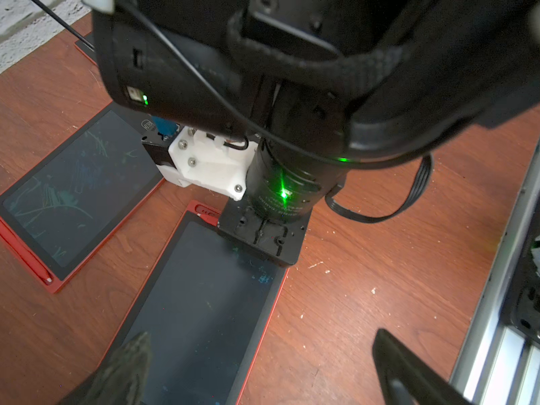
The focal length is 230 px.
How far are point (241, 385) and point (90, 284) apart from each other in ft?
0.634

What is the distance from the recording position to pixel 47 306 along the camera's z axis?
0.774 feet

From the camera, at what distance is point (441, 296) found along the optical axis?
0.259 meters

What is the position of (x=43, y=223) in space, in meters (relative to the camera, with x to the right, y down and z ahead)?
(-0.269, 0.024, 0.261)

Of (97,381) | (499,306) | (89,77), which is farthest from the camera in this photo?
(89,77)

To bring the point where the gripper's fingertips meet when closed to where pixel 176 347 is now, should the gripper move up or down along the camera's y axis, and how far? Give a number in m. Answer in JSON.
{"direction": "down", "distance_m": 0.088}

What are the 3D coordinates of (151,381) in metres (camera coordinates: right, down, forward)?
(-0.119, 0.168, 0.220)

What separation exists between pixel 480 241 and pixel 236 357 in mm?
315

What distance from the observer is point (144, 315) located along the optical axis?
0.237m

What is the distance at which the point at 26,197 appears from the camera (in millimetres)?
270

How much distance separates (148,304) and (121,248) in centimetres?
6.9

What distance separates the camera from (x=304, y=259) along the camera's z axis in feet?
0.869

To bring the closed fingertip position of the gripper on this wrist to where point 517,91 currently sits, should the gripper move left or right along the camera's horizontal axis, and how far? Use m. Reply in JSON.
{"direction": "right", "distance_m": 0.055}

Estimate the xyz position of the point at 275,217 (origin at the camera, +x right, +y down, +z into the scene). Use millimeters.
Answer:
(4, 11, 167)

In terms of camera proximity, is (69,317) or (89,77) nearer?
(69,317)

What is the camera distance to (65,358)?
0.222 meters

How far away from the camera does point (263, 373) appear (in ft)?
0.746

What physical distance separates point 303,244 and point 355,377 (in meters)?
0.136

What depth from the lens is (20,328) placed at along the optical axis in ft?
0.750

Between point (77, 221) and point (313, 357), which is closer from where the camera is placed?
point (313, 357)

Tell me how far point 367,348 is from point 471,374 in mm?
107

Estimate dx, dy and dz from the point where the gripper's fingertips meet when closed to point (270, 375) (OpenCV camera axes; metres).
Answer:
(0.002, 0.112, 0.133)

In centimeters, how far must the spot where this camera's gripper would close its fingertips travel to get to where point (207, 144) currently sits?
12.7

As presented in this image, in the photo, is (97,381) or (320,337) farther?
(320,337)

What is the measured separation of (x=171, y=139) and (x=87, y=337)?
0.728ft

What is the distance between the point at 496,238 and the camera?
0.933ft

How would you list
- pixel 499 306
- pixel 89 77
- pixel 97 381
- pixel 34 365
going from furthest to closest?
pixel 89 77
pixel 499 306
pixel 34 365
pixel 97 381
